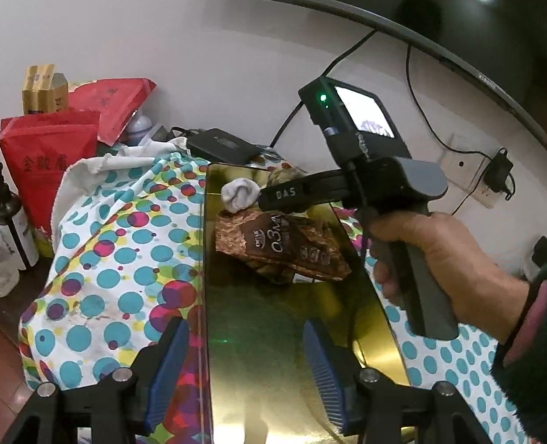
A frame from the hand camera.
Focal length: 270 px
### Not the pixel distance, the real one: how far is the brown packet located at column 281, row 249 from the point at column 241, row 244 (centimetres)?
3.9 cm

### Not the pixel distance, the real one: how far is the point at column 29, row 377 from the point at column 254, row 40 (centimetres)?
61.1 cm

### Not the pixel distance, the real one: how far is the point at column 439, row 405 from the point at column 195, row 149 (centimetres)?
46.2 cm

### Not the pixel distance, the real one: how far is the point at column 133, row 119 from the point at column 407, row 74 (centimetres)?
52.1 cm

